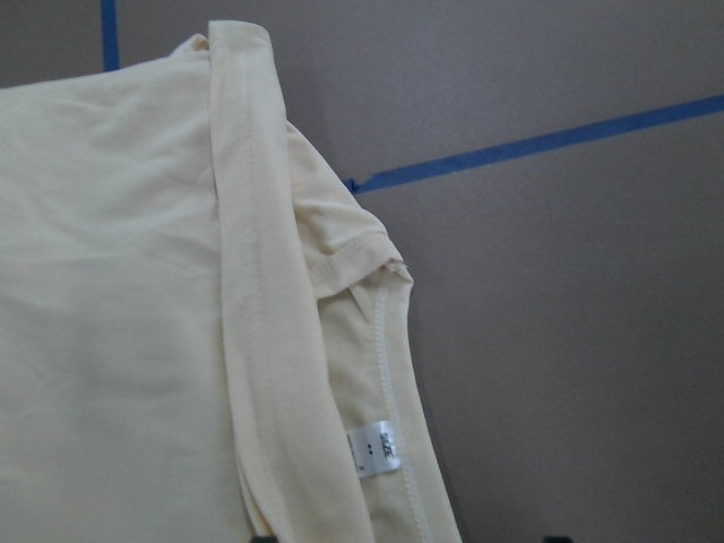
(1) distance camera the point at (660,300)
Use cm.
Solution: ~24.9 centimetres.
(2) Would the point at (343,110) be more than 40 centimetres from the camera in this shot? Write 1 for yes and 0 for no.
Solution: 0
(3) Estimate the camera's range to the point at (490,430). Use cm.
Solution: ~23.1 centimetres.
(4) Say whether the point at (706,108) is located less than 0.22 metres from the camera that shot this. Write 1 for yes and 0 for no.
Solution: 0
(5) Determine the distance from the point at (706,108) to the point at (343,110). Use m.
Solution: ~0.201 metres.
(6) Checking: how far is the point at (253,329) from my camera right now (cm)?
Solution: ~24.4 centimetres.
